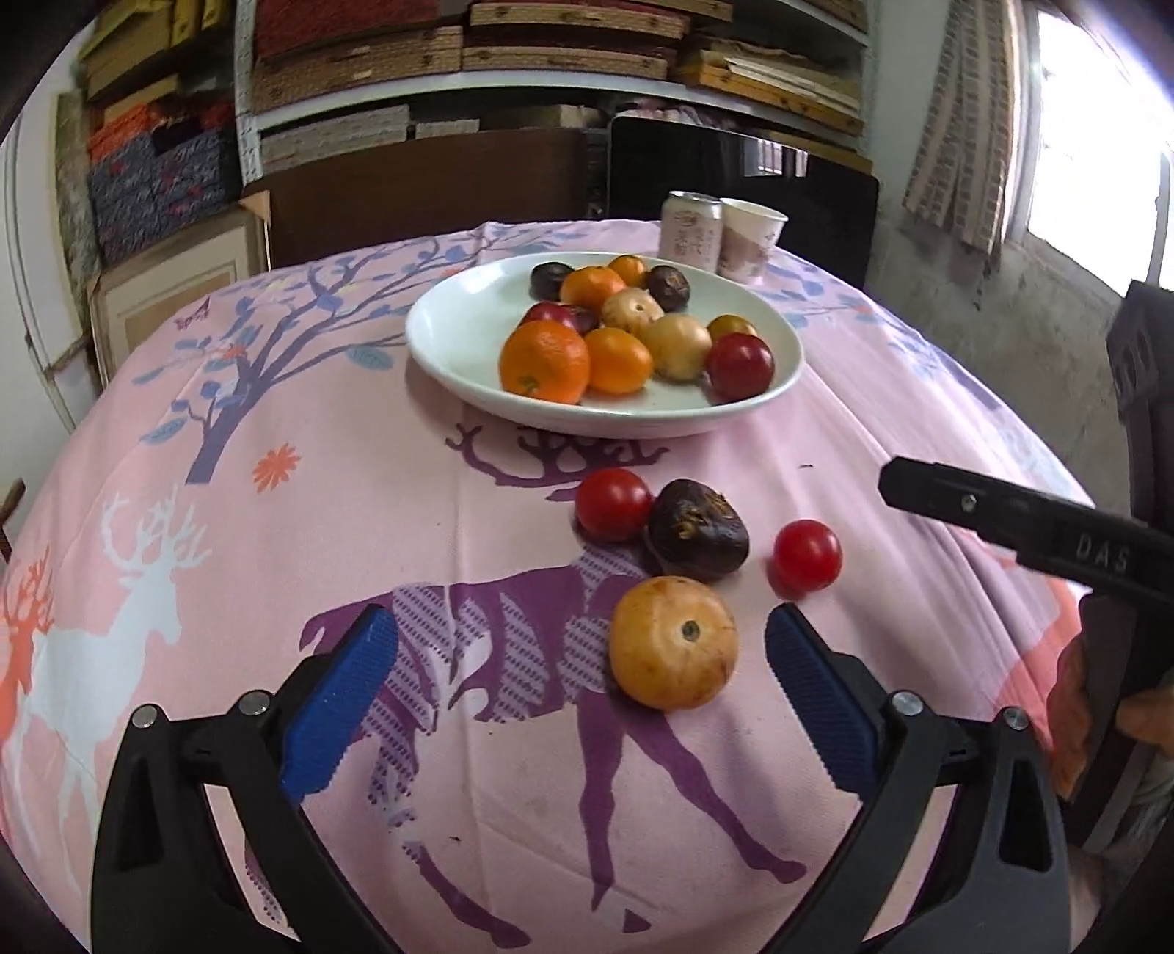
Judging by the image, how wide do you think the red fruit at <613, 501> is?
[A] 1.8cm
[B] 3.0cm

[B]

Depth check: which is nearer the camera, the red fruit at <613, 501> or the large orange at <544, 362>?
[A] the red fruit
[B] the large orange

[A]

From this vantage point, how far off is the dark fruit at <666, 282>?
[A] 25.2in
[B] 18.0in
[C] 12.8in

[C]

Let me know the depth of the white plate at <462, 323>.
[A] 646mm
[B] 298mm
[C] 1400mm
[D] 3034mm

[B]

